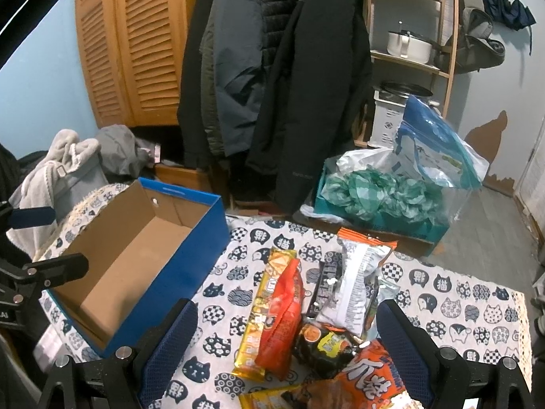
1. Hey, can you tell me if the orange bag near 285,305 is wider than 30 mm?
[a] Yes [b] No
a
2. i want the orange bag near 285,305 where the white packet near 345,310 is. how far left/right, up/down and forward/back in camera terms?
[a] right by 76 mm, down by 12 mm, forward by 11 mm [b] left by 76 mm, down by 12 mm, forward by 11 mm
a
